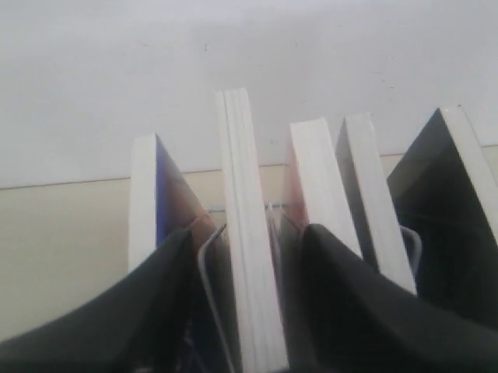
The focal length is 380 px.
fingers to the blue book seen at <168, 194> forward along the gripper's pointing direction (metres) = 0.068
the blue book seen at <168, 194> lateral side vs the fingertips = left
